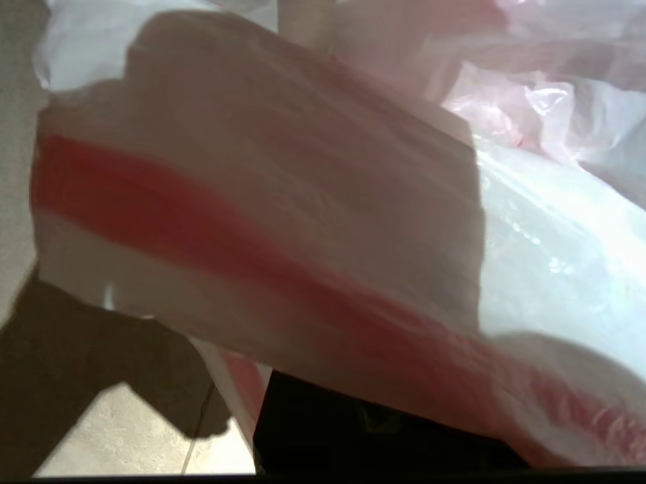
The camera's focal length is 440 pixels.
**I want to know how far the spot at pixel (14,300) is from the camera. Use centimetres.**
36.6 cm

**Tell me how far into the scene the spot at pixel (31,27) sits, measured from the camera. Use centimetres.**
39.0 cm

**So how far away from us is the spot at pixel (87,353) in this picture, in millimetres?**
362 mm

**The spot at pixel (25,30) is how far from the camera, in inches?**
15.1 in

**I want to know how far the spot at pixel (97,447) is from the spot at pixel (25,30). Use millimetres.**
357 mm

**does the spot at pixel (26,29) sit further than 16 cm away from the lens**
yes

